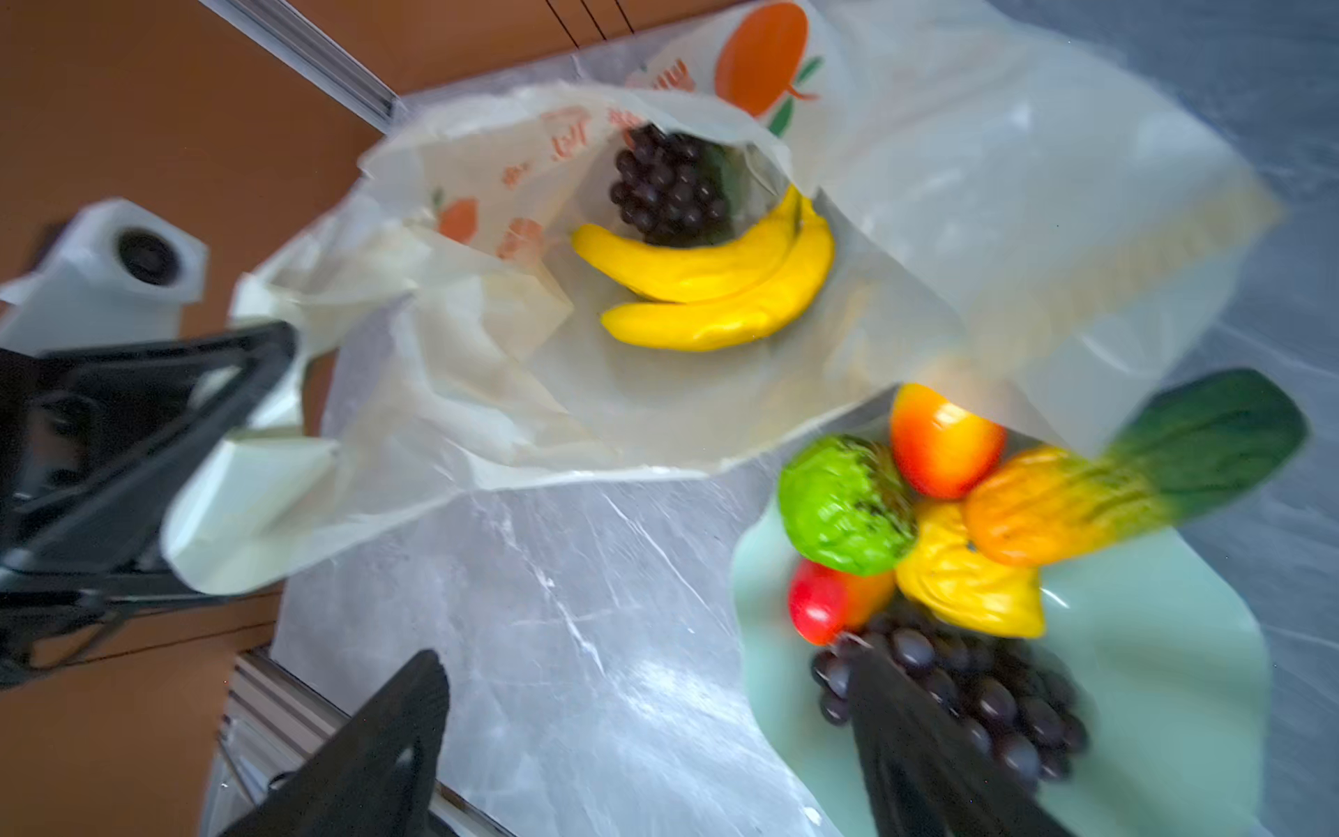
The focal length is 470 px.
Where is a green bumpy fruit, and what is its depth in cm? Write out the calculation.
Location: (844, 501)
Edges: (784, 524), (906, 489)
Span in the image = √((906 - 784)² + (524 - 489)²) = 127 px
True span ≈ 6.5 cm
Distance = focal length × true span / span in the image = 470 × 6.5 / 127 = 24.1 cm
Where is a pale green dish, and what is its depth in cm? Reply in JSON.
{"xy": [1155, 637], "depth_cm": 22.5}
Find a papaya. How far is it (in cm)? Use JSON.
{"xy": [1043, 524], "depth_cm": 19.9}
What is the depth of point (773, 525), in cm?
29.3
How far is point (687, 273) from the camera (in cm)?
33.5
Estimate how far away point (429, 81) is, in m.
0.64
